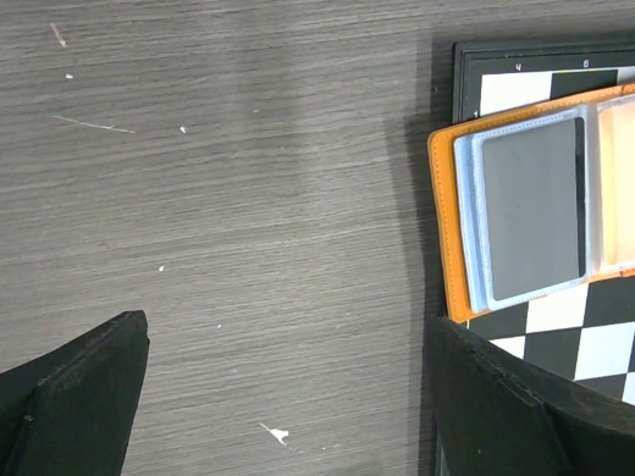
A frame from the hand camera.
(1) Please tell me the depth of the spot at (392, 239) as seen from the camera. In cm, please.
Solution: 29.5
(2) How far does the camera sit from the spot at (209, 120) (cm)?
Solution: 25.8
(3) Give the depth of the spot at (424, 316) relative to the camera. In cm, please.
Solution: 31.3
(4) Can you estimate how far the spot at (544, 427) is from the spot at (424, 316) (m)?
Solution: 0.236
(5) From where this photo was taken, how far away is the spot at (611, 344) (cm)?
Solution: 32.0
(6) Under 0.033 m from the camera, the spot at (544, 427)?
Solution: no
